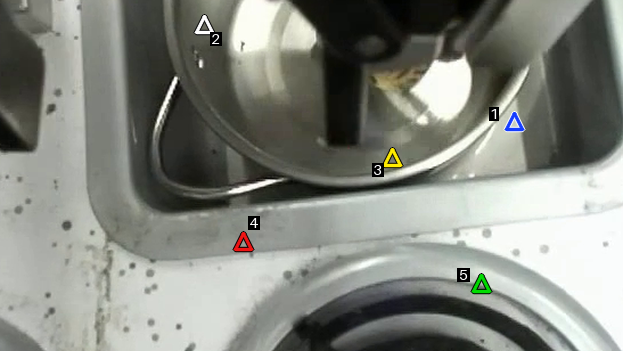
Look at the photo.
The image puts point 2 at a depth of 269 mm.
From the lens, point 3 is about 259 mm away.
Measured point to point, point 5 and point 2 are 119 mm apart.
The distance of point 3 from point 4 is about 53 mm.
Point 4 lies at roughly 252 mm from the camera.
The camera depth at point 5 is 239 mm.
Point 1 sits 268 mm from the camera.
